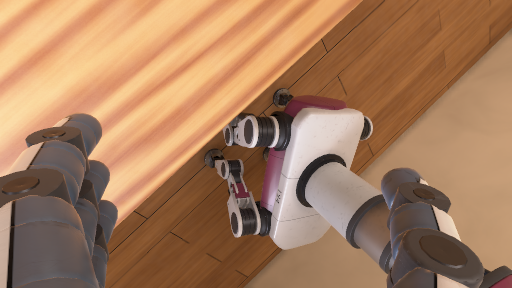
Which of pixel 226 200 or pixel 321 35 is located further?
pixel 226 200

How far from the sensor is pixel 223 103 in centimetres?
43.2

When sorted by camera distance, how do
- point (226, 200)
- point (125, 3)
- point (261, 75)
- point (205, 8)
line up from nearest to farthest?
point (125, 3) < point (205, 8) < point (261, 75) < point (226, 200)

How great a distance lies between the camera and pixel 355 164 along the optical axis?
185.8cm

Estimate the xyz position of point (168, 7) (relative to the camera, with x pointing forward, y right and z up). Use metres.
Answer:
(0.343, -0.110, 0.172)

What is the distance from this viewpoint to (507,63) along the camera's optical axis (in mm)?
1865

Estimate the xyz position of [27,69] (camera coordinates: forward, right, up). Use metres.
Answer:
(0.306, -0.258, 0.084)

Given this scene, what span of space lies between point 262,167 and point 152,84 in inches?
45.29

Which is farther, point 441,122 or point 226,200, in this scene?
point 441,122

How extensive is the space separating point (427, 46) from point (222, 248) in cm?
176.0

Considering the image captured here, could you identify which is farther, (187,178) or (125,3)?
(187,178)

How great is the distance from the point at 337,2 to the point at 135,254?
1403mm

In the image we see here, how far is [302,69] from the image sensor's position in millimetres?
1340

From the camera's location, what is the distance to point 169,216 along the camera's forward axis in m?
1.349

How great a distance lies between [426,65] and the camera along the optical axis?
5.768 ft

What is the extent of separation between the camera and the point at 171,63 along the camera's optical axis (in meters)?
0.373

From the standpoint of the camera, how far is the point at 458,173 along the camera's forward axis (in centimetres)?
159.7

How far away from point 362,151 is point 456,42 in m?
0.945

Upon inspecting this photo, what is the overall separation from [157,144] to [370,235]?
1.712ft

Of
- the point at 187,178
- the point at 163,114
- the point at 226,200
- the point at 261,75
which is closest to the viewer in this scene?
the point at 163,114

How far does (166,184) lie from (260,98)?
23.57 inches

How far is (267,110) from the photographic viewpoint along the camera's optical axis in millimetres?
1348

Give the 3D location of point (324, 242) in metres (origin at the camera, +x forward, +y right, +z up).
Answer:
(1.765, 0.445, -0.639)
